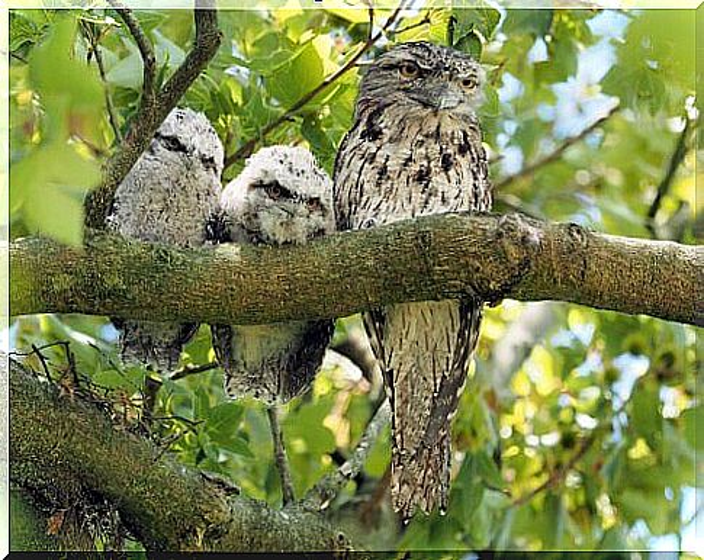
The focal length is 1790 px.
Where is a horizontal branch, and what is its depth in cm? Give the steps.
Position in the image: (359, 273)
Endpoints: (10, 285), (701, 267)
Span in pixels = sqrt((701 - 10)^2 + (285 - 267)^2) = 691 px
Physical span ≈ 65.0 cm
Depth = focal length * physical span / span in pixels = 1790 * 65.0 / 691 = 168.4 cm
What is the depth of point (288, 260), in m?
1.695
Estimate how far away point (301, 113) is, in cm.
209.8
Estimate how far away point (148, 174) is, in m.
1.907
